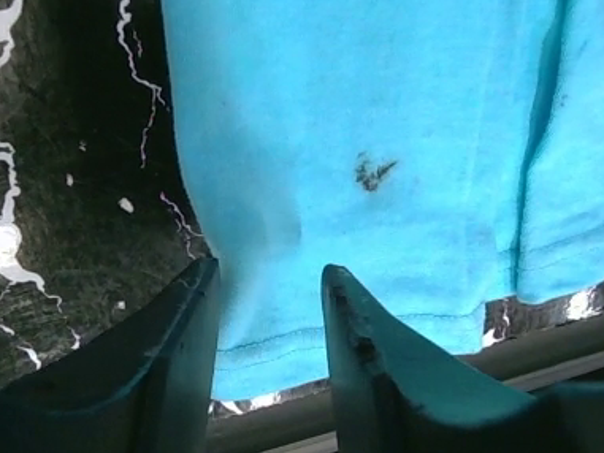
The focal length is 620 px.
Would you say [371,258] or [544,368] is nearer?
[371,258]

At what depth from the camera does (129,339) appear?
0.095 metres

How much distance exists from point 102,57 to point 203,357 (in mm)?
70

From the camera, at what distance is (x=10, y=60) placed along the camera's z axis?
12.9 cm

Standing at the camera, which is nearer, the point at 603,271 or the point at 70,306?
the point at 70,306

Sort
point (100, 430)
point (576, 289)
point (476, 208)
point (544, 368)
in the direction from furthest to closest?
point (544, 368), point (576, 289), point (476, 208), point (100, 430)

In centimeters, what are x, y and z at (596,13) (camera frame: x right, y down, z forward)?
(7.9, -5.7, 16.5)

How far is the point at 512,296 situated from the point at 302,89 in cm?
11.2

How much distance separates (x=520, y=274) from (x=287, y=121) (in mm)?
96

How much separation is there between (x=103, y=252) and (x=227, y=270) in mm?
32

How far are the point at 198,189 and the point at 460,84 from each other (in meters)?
0.074

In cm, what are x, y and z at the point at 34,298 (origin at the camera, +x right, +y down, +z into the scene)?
(-6.9, 1.9, 15.8)

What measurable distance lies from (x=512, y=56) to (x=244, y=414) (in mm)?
135

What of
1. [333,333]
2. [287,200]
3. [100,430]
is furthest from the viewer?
[287,200]

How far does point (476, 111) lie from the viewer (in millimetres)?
169

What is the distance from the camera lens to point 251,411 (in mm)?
202

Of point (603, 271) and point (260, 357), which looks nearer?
point (260, 357)

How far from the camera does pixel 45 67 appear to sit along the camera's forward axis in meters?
0.132

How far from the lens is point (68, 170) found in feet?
0.475

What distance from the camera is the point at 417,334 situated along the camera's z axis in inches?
3.99

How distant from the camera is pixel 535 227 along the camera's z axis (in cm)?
19.1

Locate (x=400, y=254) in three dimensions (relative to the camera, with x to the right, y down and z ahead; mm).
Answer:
(28, 8, 181)

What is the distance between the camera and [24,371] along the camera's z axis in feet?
0.547
